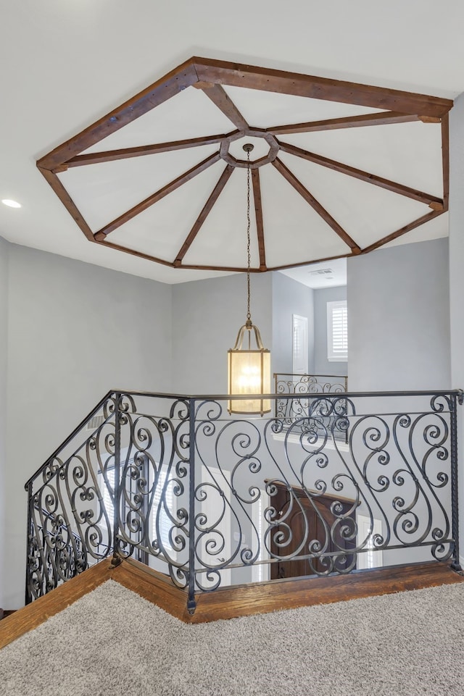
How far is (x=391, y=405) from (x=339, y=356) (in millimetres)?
3287

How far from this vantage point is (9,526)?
4.46 meters

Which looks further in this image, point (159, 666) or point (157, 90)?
point (157, 90)

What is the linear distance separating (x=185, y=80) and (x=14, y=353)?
4002 millimetres

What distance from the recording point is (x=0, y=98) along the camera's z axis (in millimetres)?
2086

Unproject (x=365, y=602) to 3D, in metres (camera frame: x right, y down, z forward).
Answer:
(0.63, 1.20, 1.70)

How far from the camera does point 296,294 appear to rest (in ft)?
23.0

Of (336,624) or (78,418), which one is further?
(78,418)

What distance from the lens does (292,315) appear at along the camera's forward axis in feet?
22.2

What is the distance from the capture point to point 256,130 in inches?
103

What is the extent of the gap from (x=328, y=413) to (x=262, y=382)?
3.26ft

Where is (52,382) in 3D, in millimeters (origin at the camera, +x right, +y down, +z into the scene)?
(-2499, 485, 5012)

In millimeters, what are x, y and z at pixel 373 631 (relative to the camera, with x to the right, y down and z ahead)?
(589, 1181, 1496)

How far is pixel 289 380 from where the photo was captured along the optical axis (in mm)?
6652

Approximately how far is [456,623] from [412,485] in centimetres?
304

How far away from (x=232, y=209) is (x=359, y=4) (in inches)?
94.9

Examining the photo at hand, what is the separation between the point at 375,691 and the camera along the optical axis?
47.9 inches

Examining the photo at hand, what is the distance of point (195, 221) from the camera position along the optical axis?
4.06m

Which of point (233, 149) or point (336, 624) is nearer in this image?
point (336, 624)

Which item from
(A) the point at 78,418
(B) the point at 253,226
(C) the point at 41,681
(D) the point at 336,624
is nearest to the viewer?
(C) the point at 41,681

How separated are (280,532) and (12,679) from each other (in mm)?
1187

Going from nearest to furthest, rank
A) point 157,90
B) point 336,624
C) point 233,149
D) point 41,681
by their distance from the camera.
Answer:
point 41,681 → point 336,624 → point 157,90 → point 233,149

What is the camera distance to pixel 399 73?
6.25 ft
